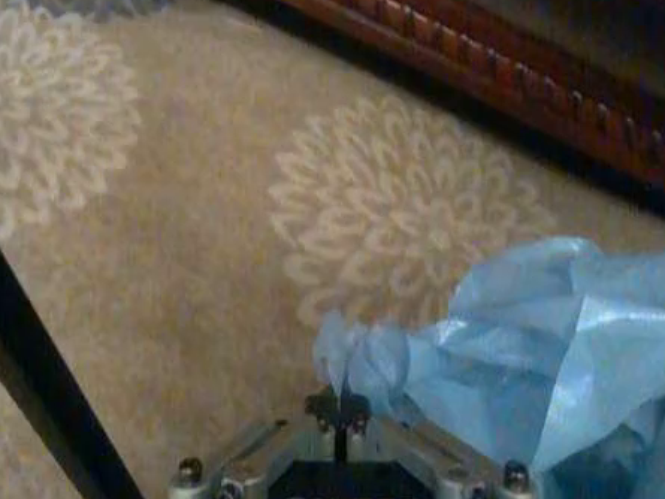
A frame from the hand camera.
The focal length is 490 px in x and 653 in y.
1. What's the camera's distance to pixel (x=271, y=66)? Tell me briefly.
The distance between the lens and pixel (x=271, y=66) is 733 mm.
2. Which sits further from the lens, pixel (x=311, y=289) or pixel (x=480, y=120)? Answer in a sentence.
Of pixel (x=480, y=120) and pixel (x=311, y=289), the camera is farther from pixel (x=480, y=120).
3. Can you tell if pixel (x=413, y=230) is closer to the camera than pixel (x=42, y=139)?
No
